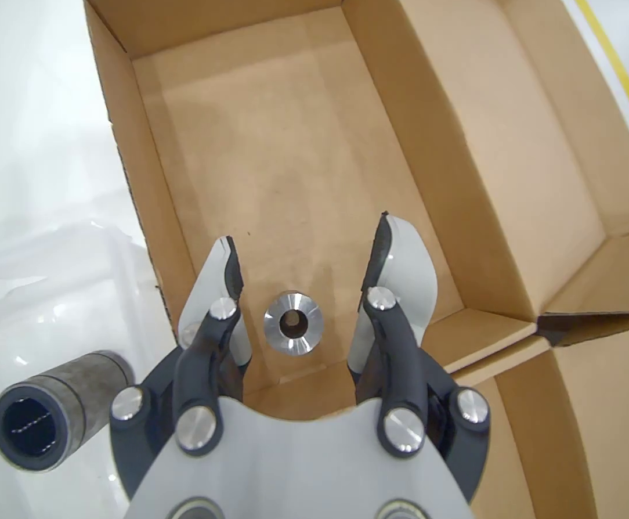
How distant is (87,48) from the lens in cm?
22.1

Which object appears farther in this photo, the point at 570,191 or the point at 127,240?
the point at 570,191

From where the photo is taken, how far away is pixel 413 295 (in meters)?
0.098

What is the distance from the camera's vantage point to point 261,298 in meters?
0.222

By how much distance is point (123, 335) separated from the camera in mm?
213

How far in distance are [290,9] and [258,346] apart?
29.3cm

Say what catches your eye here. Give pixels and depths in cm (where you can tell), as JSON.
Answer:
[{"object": "dark cylindrical bearing", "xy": [52, 407], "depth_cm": 14.3}, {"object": "small shiny metal bushing", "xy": [293, 321]}, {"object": "clear plastic container", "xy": [38, 267]}]

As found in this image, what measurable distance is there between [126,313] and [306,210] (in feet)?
0.527

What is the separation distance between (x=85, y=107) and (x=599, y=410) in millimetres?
464

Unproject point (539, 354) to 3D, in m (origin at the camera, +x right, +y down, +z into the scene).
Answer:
(0.150, 0.064, 0.183)

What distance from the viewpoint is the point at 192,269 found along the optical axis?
0.707 ft

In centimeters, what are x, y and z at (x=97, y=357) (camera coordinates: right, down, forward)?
(-15.6, 7.1, 19.9)

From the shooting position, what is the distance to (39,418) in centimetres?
16.0

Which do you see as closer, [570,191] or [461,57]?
[461,57]

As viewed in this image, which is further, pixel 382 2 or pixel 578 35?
pixel 578 35

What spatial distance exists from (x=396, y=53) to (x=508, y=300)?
7.88 inches

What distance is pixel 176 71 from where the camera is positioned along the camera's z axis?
0.731 feet

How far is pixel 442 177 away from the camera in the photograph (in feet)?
0.673
